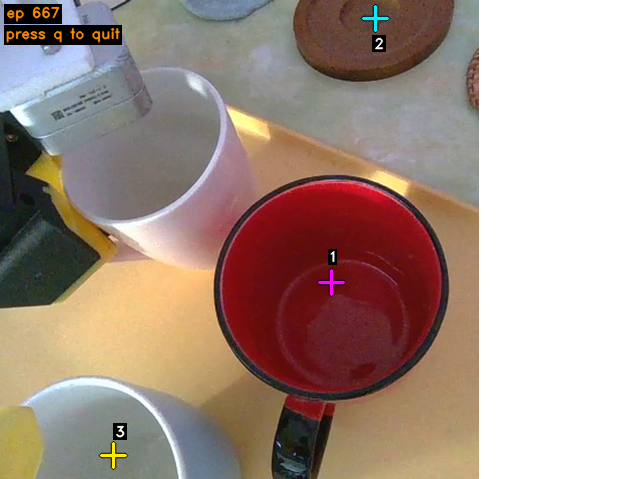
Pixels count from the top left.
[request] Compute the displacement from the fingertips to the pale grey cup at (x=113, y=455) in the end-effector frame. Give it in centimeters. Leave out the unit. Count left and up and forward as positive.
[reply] +7.1, -11.4, +8.8
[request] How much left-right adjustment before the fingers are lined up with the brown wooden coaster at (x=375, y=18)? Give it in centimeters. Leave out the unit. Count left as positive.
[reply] -8.5
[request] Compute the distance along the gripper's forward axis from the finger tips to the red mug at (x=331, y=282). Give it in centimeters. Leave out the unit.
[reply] 14.9
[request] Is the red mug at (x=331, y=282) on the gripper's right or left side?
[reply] right
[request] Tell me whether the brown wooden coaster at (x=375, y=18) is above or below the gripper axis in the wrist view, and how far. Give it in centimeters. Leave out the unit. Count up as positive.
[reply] +8.7
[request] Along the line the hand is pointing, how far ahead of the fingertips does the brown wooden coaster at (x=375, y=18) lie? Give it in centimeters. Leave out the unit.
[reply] 28.3
